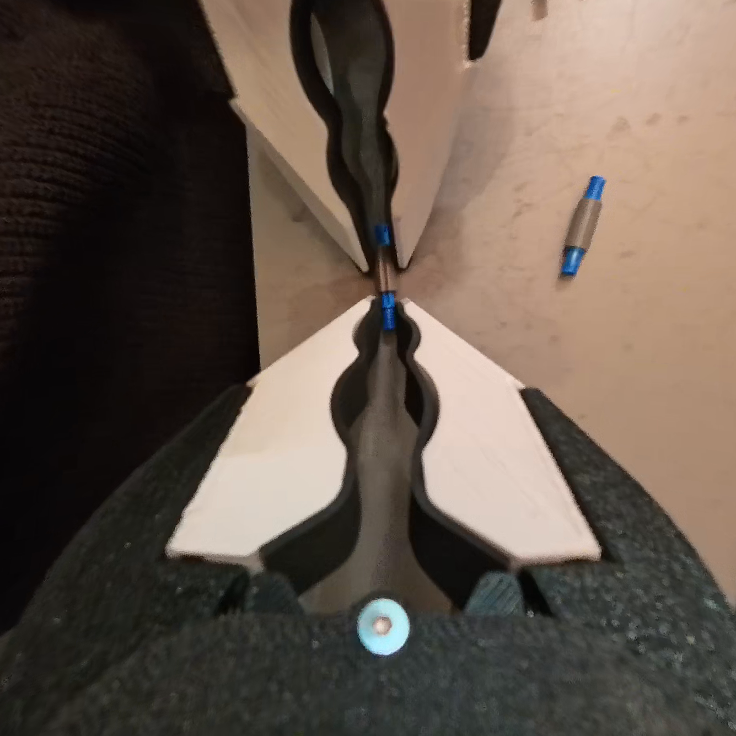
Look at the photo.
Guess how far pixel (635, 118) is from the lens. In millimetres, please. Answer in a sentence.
In this image, the depth of pixel (635, 118) is roughly 136 millimetres.
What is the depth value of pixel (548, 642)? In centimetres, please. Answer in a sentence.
The range from the camera to pixel (548, 642) is 5.1 centimetres.
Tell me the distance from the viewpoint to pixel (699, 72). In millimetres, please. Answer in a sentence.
From the lens, pixel (699, 72) is about 131 millimetres away.
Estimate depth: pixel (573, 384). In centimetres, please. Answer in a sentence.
In this image, the depth of pixel (573, 384) is roughly 14.1 centimetres.
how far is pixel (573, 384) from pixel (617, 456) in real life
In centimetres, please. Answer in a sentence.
The real-world distance between pixel (617, 456) and pixel (573, 384) is approximately 2.6 centimetres.
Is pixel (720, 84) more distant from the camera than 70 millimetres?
Yes.
